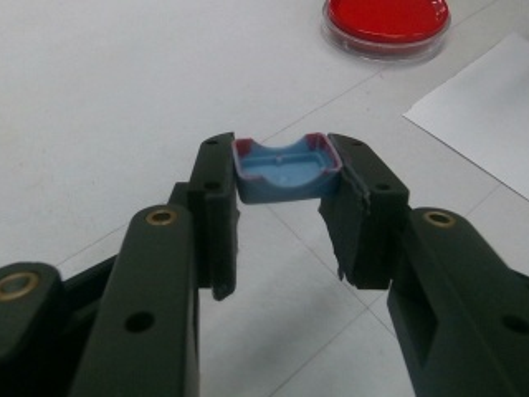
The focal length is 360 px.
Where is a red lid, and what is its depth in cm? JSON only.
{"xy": [381, 20], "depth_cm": 22.4}
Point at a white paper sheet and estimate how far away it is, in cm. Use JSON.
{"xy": [518, 111], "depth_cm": 19.1}
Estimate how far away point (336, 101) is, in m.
0.202
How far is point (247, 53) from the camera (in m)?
0.231
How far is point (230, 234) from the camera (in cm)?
8.0
